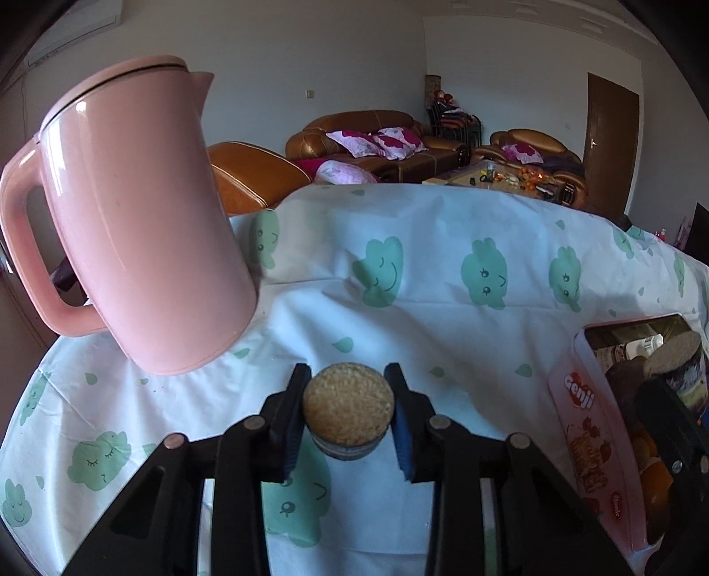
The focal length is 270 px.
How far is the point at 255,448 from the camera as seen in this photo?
70 mm

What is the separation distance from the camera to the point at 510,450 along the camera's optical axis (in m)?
0.060

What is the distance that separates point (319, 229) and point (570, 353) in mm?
219

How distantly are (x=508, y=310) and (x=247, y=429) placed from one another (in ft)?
0.688

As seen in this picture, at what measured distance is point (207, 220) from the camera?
0.159 meters

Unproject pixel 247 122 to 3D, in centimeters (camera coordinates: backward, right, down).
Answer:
(-183.0, -84.8, -154.4)

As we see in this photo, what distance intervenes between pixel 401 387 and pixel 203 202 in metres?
0.162

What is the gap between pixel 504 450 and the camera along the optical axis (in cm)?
6.4

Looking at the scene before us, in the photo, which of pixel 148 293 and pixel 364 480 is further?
pixel 148 293

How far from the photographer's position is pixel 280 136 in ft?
6.951

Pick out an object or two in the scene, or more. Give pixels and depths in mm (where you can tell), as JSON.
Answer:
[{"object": "desk", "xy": [443, 319], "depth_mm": 198}, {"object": "tin", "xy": [581, 399]}, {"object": "pink kettle", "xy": [133, 222], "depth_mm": 114}]

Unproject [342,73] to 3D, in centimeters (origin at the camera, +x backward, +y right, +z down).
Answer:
(-218.6, -4.8, -252.6)

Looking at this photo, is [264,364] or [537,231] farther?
[537,231]

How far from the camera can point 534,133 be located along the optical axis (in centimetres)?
251.2

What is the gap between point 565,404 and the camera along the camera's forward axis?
0.120 m

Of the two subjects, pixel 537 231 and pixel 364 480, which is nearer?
pixel 364 480

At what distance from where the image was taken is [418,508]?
10.2 centimetres

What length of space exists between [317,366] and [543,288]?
0.699ft
